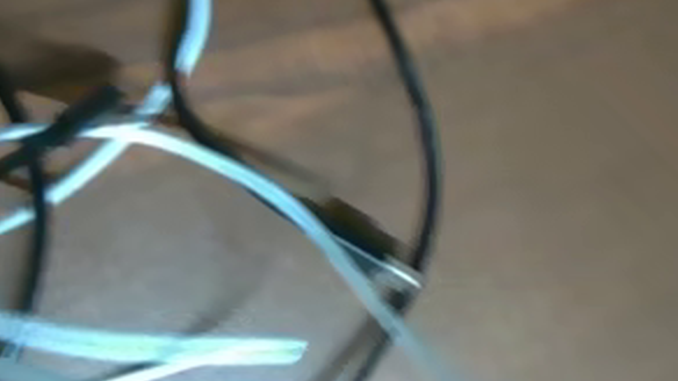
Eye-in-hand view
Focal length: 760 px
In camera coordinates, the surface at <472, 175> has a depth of 27.2 centimetres.
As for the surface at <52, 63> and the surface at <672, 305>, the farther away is the surface at <672, 305>.
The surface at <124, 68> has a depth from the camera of 24.0 centimetres.
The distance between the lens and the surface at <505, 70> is 27.4 centimetres.
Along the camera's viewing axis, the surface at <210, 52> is 24.6 centimetres out.
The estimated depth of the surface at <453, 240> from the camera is 27.0 centimetres.
